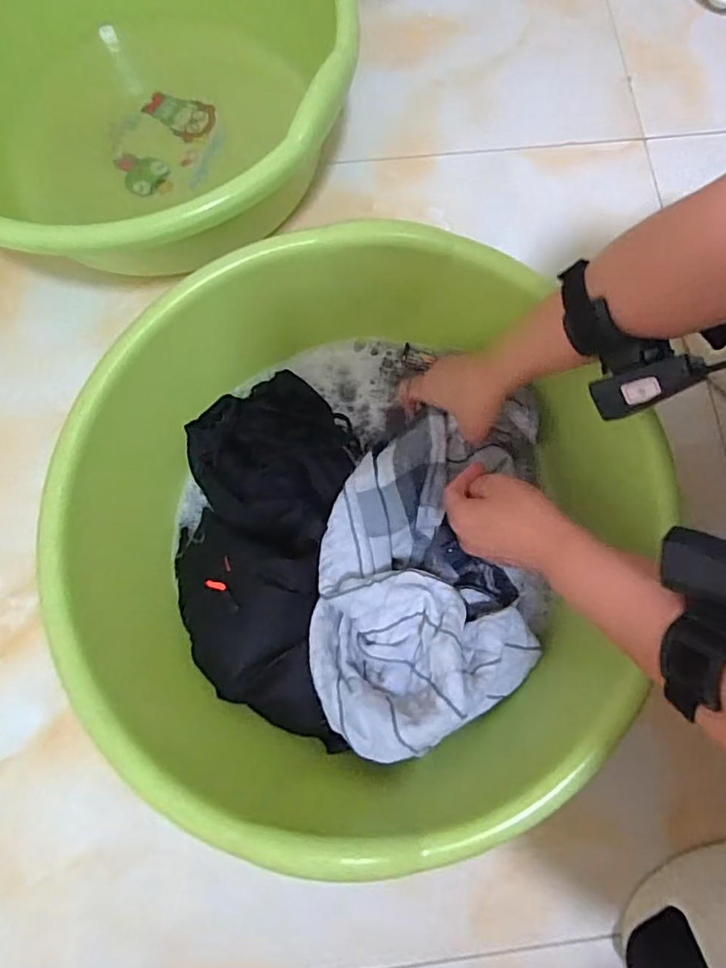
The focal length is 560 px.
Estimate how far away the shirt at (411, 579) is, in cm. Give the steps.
Edges: (427, 410), (427, 755)
Real span ≈ 29.4 cm
Span in the image = 755 − 410 = 345 px
Depth = focal length × real span / span in the image = 560 × 29.4 / 345 = 47.7 cm
